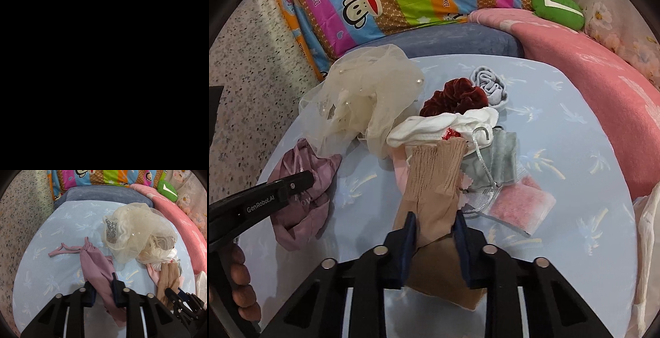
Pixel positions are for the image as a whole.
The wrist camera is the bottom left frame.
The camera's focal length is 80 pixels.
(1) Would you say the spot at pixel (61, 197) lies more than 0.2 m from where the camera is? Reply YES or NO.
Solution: YES
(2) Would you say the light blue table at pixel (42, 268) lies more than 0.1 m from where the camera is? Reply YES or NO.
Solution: YES
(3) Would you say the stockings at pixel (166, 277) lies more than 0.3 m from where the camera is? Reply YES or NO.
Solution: NO
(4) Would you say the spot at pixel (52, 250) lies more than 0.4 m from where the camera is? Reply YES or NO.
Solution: NO
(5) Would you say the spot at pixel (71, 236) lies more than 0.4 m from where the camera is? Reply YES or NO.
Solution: NO
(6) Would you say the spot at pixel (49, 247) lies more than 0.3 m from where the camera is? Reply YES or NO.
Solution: NO
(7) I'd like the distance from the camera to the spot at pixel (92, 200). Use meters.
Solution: About 0.333 m
